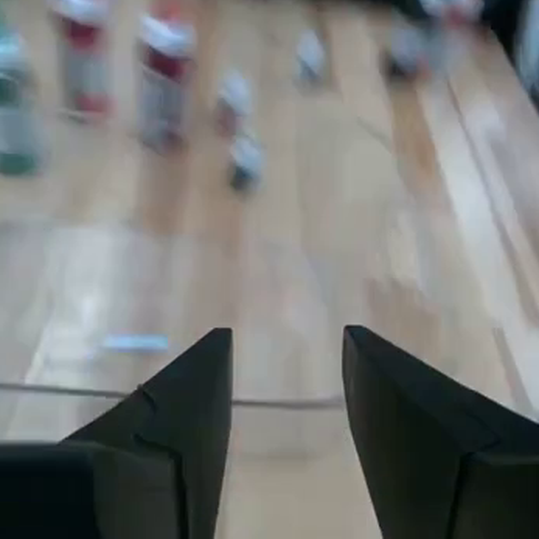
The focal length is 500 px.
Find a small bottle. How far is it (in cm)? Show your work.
Location: (92, 87)
Edge pixels: (59, 49), (104, 49)
Apparent size = 104 - 59 = 45 px
Real size ≈ 3.2 cm
Depth = focal length · real size / apparent size = 500 · 3.2 / 45 = 35.6 cm
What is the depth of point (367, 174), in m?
0.43
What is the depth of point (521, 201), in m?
0.45
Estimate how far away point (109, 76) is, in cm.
45.4
